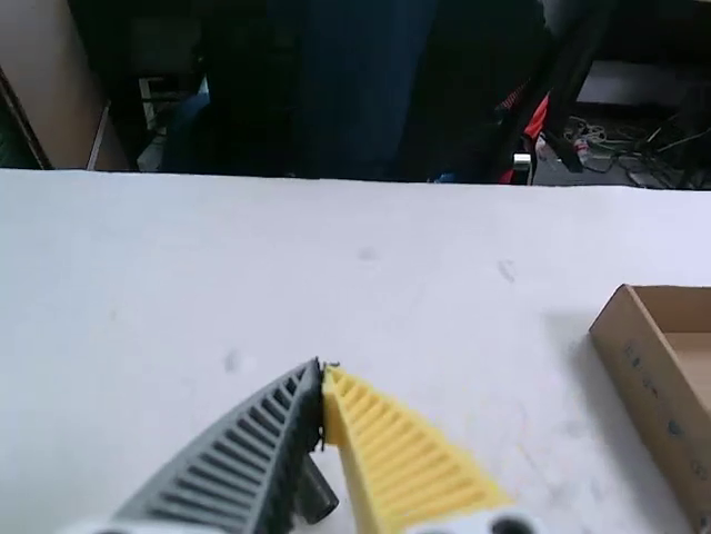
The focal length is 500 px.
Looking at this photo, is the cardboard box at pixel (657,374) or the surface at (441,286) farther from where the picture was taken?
the surface at (441,286)

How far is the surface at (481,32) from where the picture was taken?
57.0cm

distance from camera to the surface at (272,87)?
51.9cm

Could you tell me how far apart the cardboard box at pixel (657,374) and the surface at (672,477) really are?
5.8cm

